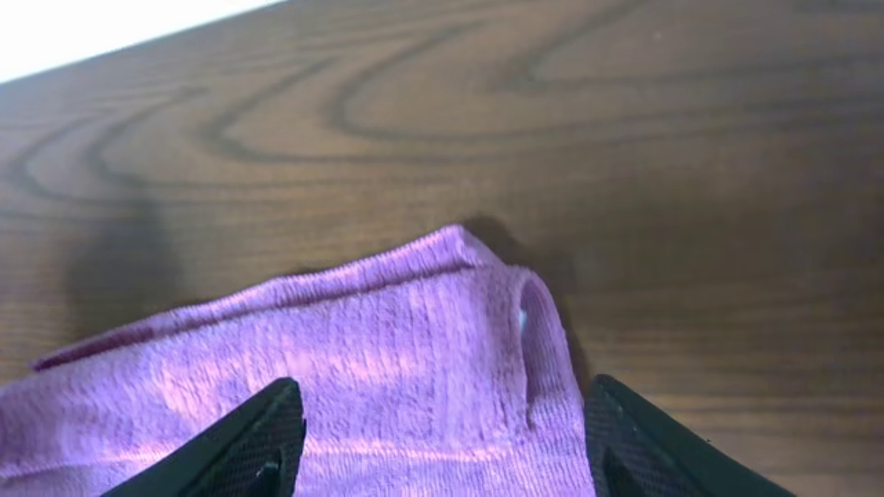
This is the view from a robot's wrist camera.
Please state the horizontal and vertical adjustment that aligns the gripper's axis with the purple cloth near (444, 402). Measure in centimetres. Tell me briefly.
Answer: Shift 0.2cm right and 5.4cm down.
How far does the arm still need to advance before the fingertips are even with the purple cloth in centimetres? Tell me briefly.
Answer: 5.9cm.
